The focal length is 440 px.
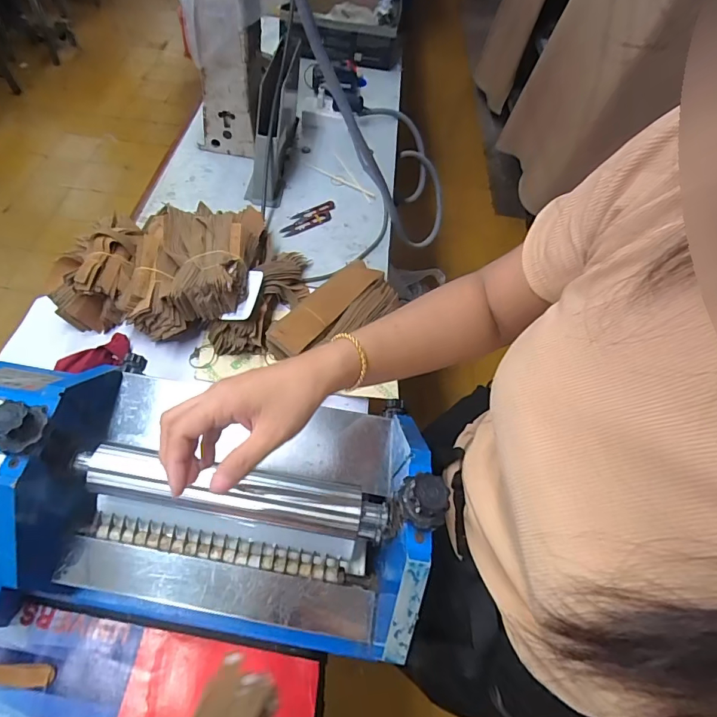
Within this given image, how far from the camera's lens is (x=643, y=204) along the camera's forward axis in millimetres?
247

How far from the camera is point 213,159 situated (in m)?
0.913

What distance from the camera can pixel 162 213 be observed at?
713 millimetres

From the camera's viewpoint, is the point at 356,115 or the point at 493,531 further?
the point at 356,115

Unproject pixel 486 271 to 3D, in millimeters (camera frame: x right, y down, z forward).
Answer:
(119, -86, 428)

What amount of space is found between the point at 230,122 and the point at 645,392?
36.06 inches

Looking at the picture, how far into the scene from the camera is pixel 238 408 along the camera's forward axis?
0.978 feet

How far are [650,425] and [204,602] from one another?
1.379 feet

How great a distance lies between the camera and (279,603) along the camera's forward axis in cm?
45.3

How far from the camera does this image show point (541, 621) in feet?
0.865

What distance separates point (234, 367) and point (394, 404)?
26.9 centimetres

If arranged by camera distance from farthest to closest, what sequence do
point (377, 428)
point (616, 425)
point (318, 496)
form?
point (377, 428), point (318, 496), point (616, 425)

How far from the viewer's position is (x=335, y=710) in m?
1.199

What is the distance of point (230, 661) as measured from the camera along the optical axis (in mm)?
393

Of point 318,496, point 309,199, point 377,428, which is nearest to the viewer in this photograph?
point 318,496

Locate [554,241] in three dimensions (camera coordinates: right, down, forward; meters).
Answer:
(0.139, -0.087, 0.329)

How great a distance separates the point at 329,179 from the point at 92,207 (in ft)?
4.433

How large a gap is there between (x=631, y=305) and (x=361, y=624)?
23.05 inches

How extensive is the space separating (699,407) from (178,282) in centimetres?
59.0

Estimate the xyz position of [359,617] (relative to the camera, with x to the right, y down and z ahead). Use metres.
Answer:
(-0.004, 0.360, 0.653)

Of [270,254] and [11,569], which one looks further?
[270,254]

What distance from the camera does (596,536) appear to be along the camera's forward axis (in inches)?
9.67
